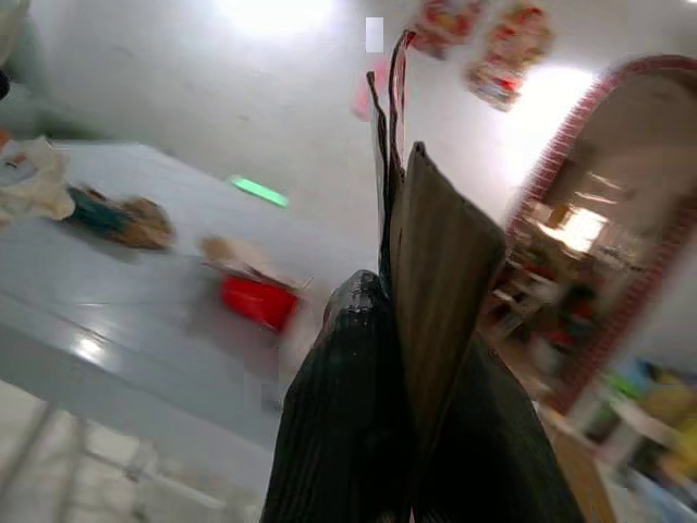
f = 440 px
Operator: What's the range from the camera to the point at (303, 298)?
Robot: about 44.5 cm
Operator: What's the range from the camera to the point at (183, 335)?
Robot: about 37.2 cm
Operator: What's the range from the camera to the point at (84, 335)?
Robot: about 31.8 cm
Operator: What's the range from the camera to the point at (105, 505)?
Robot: about 94.5 cm
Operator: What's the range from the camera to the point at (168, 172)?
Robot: about 91.1 cm
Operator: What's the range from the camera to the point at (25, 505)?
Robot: about 87.6 cm
